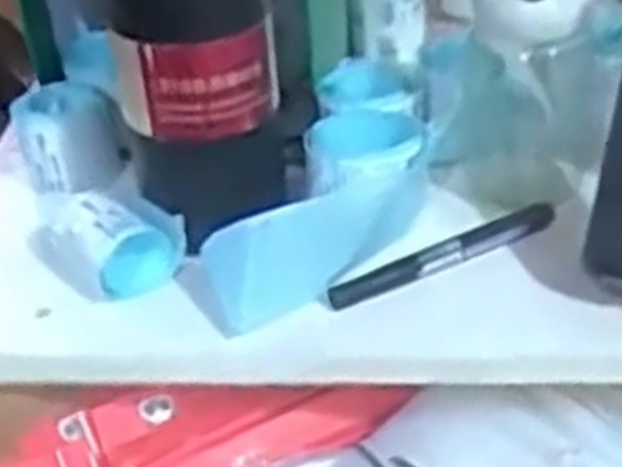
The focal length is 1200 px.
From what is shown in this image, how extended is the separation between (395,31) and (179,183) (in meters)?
0.18

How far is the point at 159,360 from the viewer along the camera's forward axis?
625 mm

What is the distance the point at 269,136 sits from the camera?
2.418 ft

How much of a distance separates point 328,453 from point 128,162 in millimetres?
223

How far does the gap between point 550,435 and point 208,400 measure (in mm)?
190

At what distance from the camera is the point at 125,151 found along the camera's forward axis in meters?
0.74

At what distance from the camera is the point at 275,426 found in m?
0.66

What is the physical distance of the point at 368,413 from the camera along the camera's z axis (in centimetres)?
66.2

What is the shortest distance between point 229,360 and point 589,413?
0.20m

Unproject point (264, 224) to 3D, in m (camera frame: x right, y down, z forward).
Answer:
(-0.022, -0.004, 0.618)

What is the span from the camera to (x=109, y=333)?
24.95 inches

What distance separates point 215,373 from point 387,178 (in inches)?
5.40

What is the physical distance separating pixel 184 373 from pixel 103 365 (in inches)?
1.65

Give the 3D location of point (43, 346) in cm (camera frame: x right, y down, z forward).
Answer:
(-13.5, 5.9, 63.4)

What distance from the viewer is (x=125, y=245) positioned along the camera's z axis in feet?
2.13

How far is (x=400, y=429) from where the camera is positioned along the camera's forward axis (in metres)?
0.64

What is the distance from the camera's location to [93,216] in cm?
65.2

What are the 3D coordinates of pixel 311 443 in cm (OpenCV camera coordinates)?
(0.0, 11.6, 65.6)
